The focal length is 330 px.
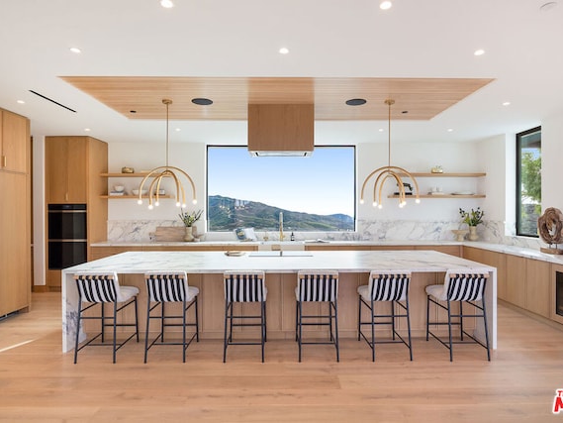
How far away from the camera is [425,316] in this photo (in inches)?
147

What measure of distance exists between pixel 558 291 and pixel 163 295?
4530 mm

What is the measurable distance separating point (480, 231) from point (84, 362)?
651 centimetres

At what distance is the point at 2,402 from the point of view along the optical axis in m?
2.57

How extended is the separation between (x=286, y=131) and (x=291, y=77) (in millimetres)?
766

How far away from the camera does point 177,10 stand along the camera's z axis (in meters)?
2.14

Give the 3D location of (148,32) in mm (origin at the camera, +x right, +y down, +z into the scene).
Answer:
(-947, -1281, 2398)

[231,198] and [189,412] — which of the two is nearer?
[189,412]

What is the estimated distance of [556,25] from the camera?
2282 millimetres

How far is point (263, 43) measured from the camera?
2548 mm

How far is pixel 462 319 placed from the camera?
3715 mm

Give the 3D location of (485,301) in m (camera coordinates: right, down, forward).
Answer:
(2.15, 0.95, 3.51)

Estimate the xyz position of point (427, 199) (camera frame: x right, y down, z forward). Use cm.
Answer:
(288, -23, 654)

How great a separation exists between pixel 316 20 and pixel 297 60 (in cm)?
59

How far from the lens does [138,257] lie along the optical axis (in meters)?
4.04

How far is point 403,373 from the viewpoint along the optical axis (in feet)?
9.66

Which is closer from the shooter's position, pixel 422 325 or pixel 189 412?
pixel 189 412

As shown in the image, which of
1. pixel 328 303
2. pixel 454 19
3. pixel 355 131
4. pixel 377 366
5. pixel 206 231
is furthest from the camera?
pixel 206 231

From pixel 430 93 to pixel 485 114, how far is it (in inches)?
55.8

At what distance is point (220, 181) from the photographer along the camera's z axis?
6.82 m

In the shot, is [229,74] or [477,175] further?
[477,175]

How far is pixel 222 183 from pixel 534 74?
17.1 feet

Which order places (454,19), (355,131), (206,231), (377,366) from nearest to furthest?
(454,19) → (377,366) → (355,131) → (206,231)
